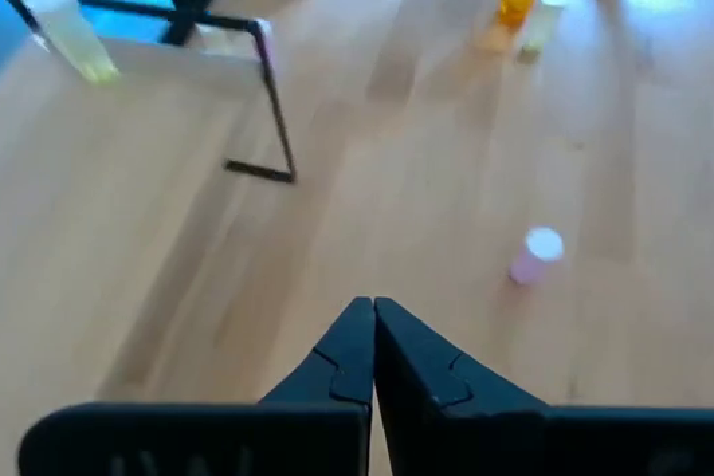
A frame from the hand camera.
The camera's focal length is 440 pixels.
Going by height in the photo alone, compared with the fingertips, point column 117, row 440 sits lower.
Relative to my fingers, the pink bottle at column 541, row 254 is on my right.
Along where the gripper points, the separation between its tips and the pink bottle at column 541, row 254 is 0.207 metres.
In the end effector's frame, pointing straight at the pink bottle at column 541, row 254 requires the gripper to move down.
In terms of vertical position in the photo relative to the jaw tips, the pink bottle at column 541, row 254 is further up.
